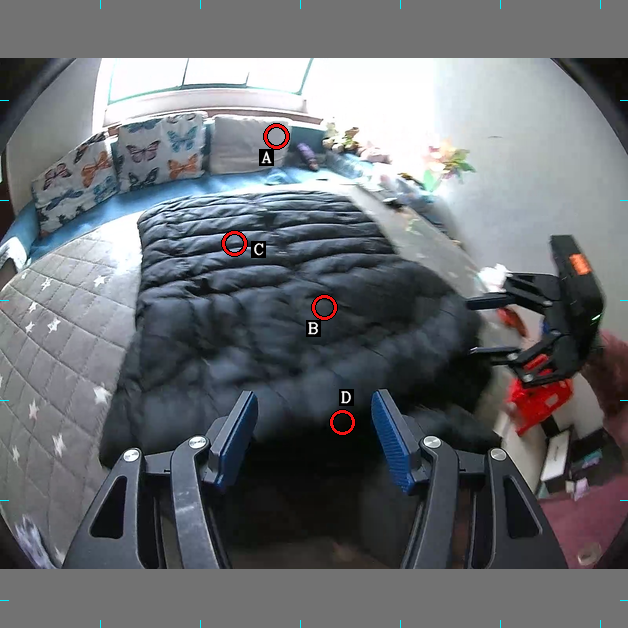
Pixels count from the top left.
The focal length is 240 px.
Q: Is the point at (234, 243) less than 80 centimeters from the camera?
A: yep
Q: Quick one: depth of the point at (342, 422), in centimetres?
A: 17.0 centimeters
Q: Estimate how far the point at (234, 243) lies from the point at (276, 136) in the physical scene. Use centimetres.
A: 171.9 centimeters
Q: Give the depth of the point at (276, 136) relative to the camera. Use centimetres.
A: 140.3 centimeters
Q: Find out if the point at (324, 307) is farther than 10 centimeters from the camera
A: yep
